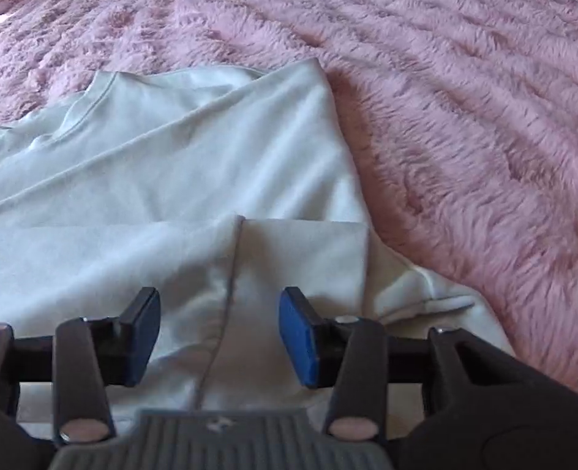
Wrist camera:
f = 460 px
Query: How far away does point (248, 387) sit from the point where this was shot?
Result: 0.15 meters.
Query: How far off is point (559, 225) from whoever took this picture?
Result: 0.19 meters.
Query: I want to know how far point (141, 113) is from point (275, 136).
Result: 0.11 meters.
Query: Next, the distance between point (190, 242) and point (559, 225).
Result: 0.17 meters.
